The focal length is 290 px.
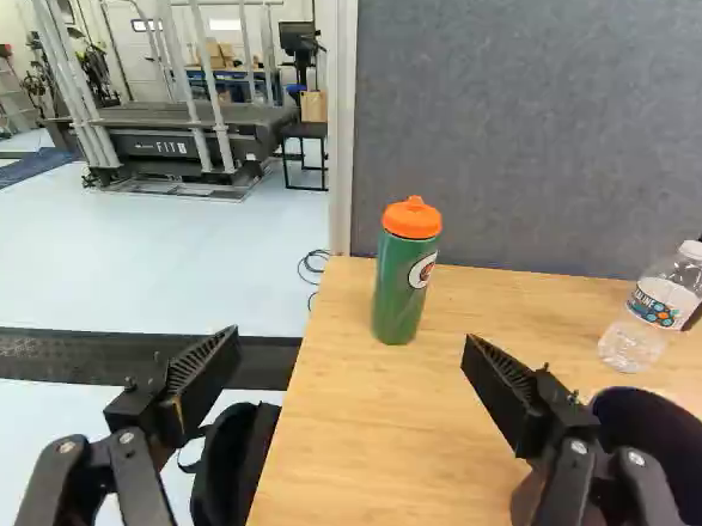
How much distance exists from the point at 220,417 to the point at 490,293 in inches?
25.91

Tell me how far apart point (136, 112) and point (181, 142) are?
71.7 centimetres

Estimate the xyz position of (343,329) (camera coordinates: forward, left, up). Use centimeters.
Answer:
(46.6, 1.2, -11.0)

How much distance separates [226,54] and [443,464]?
214.72 inches

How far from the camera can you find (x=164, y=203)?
8.608ft

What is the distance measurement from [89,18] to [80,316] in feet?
19.920

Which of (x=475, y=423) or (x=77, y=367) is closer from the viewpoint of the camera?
(x=475, y=423)

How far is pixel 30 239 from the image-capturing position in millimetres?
2080

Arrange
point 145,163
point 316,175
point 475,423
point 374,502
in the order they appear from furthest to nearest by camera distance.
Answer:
point 316,175
point 145,163
point 475,423
point 374,502

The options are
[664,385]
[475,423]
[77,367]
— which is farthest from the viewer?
[77,367]

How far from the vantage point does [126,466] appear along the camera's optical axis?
89mm

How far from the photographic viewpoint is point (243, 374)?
115.1 centimetres

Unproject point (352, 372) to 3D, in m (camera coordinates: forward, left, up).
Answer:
(0.400, -0.001, -0.157)

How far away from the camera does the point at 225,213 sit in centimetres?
248.1

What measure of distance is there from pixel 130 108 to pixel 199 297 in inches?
103.83

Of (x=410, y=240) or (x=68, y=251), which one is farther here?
(x=68, y=251)

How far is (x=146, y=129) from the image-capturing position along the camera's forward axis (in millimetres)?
2441

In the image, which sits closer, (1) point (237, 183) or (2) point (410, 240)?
(2) point (410, 240)

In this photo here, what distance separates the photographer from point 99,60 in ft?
16.169

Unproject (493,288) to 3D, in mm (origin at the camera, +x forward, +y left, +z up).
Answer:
(553, -277, -51)

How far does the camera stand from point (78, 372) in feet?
3.757

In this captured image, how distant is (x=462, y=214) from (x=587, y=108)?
0.246m

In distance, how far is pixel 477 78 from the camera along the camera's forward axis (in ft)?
1.478
